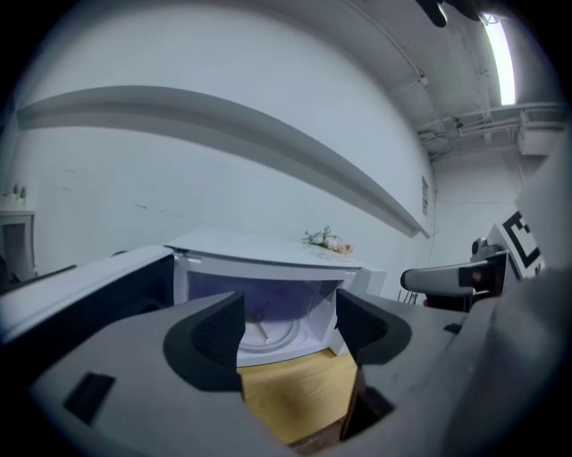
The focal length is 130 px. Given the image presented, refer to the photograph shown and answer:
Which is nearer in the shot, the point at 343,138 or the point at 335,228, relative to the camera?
the point at 343,138

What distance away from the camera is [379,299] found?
64 millimetres

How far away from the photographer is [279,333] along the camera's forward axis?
0.281 meters

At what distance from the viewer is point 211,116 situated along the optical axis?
487mm

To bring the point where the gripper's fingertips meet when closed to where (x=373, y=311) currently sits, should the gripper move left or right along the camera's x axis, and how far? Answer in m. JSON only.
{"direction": "right", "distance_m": 0.032}

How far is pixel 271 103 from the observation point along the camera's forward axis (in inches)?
18.30

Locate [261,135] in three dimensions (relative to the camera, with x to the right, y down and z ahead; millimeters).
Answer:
(-137, -471, 605)

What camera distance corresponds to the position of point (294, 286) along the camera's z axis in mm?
414

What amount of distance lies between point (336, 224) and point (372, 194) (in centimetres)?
46.2

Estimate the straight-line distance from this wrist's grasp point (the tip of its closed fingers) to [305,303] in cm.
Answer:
29.4

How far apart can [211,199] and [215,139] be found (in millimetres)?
292

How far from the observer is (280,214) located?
68.1 cm

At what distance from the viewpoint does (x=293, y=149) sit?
685mm

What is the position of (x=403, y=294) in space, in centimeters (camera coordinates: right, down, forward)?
(171.8, 100.3, 152.7)

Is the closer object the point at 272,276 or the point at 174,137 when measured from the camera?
the point at 272,276

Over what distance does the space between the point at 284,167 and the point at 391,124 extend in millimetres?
1315

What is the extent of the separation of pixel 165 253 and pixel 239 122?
27.08 inches

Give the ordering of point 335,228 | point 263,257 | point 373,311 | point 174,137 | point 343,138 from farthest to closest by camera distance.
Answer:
1. point 335,228
2. point 343,138
3. point 174,137
4. point 263,257
5. point 373,311

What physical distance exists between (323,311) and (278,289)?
0.705 ft

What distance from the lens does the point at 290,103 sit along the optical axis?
0.501 meters

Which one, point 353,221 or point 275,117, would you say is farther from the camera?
point 353,221

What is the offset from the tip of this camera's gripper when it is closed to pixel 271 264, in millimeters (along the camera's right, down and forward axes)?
(-33, 1, 80)

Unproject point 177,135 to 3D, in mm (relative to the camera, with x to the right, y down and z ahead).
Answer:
(-511, -425, 444)

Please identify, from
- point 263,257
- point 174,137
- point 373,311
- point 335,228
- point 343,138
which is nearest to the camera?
point 373,311

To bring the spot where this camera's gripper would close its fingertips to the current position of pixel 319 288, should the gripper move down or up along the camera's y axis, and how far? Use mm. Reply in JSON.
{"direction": "down", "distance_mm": 102}

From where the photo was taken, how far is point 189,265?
0.473ft

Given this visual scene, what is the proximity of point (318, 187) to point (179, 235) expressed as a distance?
76.1 centimetres
